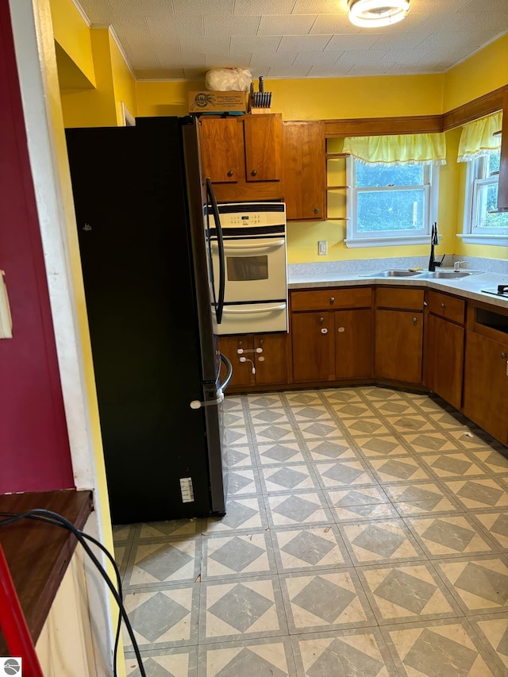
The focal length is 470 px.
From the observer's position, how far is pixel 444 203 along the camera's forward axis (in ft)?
13.6

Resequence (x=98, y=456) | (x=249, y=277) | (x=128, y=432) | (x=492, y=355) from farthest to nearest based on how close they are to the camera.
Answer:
1. (x=249, y=277)
2. (x=492, y=355)
3. (x=128, y=432)
4. (x=98, y=456)

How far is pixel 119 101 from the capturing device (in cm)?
296

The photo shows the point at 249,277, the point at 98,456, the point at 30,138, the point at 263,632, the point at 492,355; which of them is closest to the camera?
the point at 30,138

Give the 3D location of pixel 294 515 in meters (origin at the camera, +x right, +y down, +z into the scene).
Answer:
(0.19, 0.84, 2.23)

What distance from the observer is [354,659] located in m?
1.47

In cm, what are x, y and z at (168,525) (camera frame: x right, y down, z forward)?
(-40, 88, 220)

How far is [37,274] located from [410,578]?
172cm

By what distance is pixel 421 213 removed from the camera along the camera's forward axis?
4.18m

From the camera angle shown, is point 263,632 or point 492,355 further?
point 492,355

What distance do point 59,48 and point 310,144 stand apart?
203 cm

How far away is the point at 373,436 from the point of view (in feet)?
9.88

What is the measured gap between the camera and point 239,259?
138 inches

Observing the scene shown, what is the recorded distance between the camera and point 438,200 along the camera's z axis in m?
4.13

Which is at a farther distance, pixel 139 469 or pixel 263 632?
pixel 139 469

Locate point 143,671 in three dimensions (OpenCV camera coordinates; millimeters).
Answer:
(-253, 762, 1072)

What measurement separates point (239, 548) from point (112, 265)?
1.31 m

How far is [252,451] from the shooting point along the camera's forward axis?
2883 mm

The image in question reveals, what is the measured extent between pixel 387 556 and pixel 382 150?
327 cm

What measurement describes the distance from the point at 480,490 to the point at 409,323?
151cm

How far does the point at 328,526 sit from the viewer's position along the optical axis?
2.13 m

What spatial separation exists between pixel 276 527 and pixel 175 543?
1.50 feet

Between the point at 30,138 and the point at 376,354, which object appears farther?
the point at 376,354
